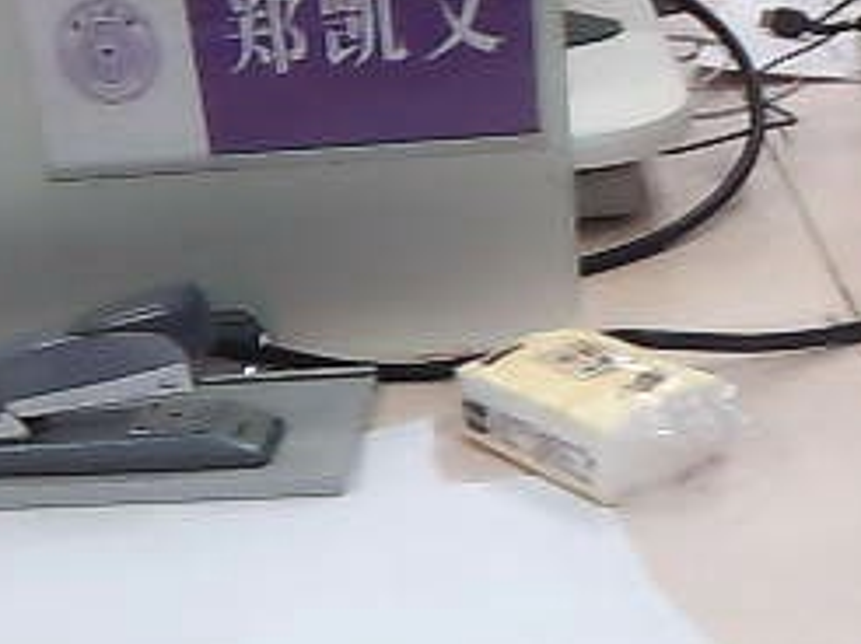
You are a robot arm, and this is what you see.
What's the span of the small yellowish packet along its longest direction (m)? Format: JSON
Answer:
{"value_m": 0.086}
